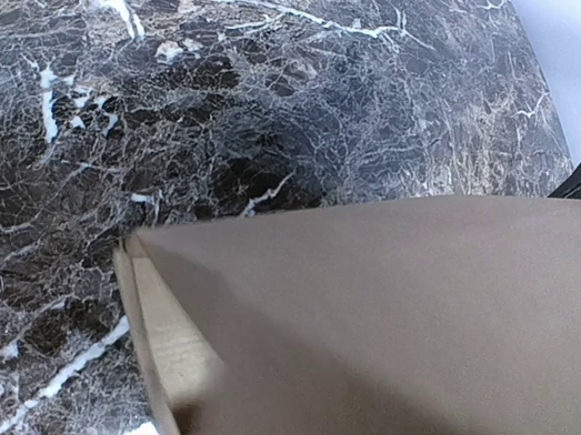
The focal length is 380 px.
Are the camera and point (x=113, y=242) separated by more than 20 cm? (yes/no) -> No
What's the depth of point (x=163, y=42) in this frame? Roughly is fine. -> Around 19 cm
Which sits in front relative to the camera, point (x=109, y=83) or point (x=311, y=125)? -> Point (x=109, y=83)
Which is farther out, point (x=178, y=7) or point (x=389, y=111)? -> Point (x=389, y=111)
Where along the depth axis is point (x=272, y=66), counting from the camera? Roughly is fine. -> Around 22 cm
